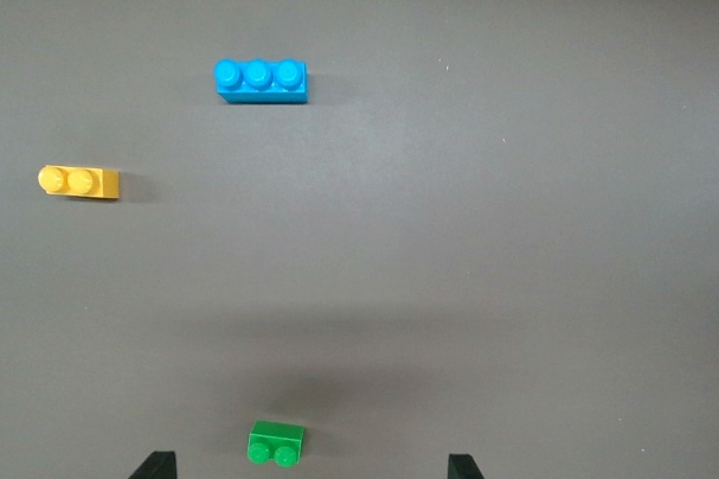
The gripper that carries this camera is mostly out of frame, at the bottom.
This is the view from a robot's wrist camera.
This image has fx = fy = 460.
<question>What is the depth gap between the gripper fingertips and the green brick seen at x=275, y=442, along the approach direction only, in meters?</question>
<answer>0.363</answer>
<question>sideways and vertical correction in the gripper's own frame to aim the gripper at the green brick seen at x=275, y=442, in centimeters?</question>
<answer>7.1 to the left, then 15.0 down</answer>
